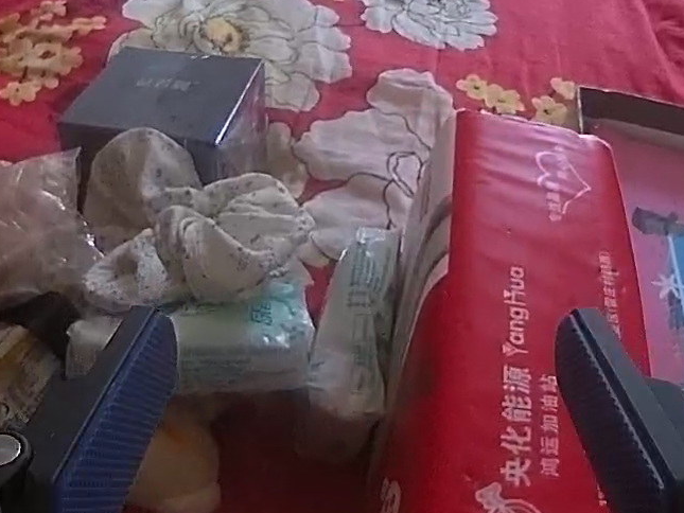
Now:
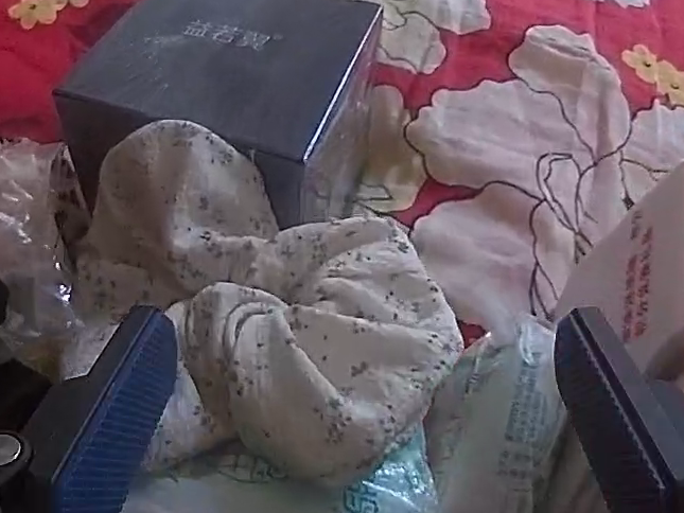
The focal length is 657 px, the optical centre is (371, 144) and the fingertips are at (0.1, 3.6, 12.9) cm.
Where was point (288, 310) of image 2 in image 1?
[213, 219]
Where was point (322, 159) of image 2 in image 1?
[230, 150]
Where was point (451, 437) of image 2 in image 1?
[322, 297]
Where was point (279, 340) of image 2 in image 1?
[208, 227]
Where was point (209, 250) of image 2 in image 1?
[164, 196]
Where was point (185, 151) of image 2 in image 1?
[146, 143]
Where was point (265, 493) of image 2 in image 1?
[205, 317]
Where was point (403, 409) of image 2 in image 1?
[280, 251]
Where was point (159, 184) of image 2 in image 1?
[132, 164]
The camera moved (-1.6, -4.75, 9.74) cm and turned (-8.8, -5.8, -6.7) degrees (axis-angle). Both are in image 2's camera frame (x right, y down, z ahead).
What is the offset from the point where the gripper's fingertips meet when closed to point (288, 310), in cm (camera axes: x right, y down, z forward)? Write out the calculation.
In image 1: (213, 219)
Lens distortion: small
Without the rotation = (213, 219) rotated by (8.8, 5.8, 6.7) degrees = (281, 103)
Disparity in y = 103 - 310 = -207 px
Pixels from centre = 103 - 144 = -41 px
Depth = (focal length · move down - pixels from centre · move ahead) / disparity = (657 · (-4.75) - (-41) · 9.74) / (-207) = (-3120.75 - (-399.34)) / (-207) = -2721.41 / (-207) = 13.1 cm
Right of the camera = (x - centre x) · depth / focal length = (288 - 371) · 13.1 / 657 = -1.7 cm
Down from the camera = (y - centre y) · depth / focal length = (310 - 144) · 13.1 / 657 = 3.3 cm
From the fingertips = (right, down, depth) - fingertips = (-1.7, 3.3, 13.1) - (0.1, 3.6, 12.9) = (-1.8, -0.3, 0.2) cm
Would the fingertips close on that exact spot? yes
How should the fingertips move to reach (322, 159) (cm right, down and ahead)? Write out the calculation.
In image 1: (230, 150)
Lens distortion: small
Without the rotation = (230, 150) rotated by (8.8, 5.8, 6.7) degrees = (303, 37)
Disparity in y = 37 - 159 = -122 px
Pixels from centre = 37 - 144 = -107 px
Depth = (focal length · move down - pixels from centre · move ahead) / disparity = (657 · (-4.75) - (-107) · 9.74) / (-122) = (-3120.75 - (-1042.18)) / (-122) = -2078.57 / (-122) = 17.0 cm
Right of the camera = (x - centre x) · depth / focal length = (322 - 371) · 17.0 / 657 = -1.3 cm
Down from the camera = (y - centre y) · depth / focal length = (159 - 144) · 17.0 / 657 = 0.4 cm
From the fingertips = (right, down, depth) - fingertips = (-1.3, 0.4, 17.0) - (0.1, 3.6, 12.9) = (-1.4, -3.2, 4.1) cm
Would the fingertips close on that exact spot? no
